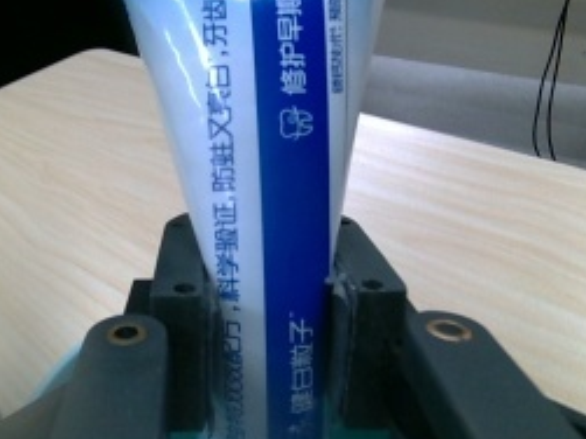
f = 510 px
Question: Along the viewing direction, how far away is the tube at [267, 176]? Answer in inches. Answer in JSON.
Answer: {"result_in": 3.2}

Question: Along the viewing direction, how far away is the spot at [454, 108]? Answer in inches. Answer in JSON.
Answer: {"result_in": 64.7}

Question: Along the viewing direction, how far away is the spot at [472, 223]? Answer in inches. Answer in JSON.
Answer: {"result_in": 11.5}

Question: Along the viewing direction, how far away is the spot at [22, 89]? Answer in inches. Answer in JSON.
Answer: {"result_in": 19.1}

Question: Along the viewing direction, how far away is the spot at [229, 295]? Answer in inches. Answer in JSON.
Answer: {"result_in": 3.3}

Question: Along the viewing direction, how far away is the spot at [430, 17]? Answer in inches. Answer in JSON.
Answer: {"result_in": 53.5}

